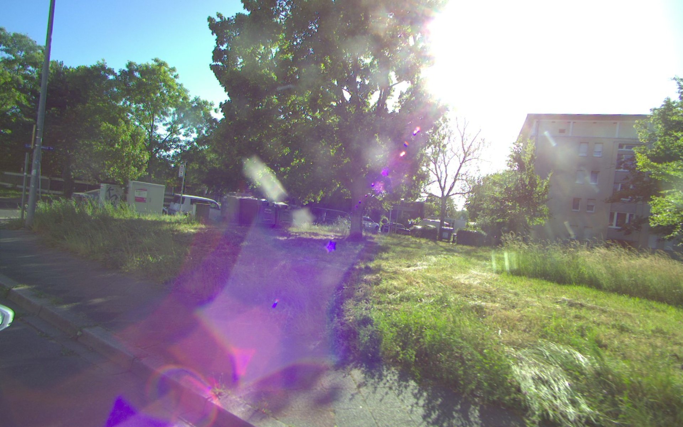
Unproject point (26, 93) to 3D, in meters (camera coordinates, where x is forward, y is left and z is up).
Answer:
(22.88, 20.67, 8.13)

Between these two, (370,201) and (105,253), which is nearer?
(105,253)

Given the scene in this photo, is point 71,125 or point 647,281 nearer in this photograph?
point 647,281

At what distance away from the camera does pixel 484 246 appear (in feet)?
104

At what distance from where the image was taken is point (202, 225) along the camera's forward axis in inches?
598

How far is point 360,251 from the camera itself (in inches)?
485

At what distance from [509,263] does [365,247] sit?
524 centimetres

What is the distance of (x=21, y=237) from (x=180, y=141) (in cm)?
2132

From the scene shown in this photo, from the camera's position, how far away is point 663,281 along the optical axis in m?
8.90

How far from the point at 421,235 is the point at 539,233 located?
504 inches

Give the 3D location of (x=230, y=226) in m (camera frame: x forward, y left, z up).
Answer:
(17.44, 5.61, -0.16)

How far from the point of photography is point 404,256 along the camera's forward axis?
12374 millimetres

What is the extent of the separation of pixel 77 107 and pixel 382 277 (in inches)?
1041

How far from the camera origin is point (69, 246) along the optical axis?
7342 millimetres

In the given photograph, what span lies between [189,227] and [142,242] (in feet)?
17.8

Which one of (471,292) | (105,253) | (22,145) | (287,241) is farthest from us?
(22,145)

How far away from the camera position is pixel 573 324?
5.03 metres

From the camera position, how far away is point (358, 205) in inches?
619

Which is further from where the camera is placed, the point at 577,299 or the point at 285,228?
the point at 285,228

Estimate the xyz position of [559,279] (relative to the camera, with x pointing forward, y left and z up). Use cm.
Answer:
(969, -597, -150)

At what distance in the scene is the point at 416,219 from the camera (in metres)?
60.2

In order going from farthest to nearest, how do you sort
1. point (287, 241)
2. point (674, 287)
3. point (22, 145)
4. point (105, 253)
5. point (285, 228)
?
point (22, 145) > point (285, 228) > point (287, 241) > point (674, 287) > point (105, 253)

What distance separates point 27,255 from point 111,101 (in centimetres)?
2171
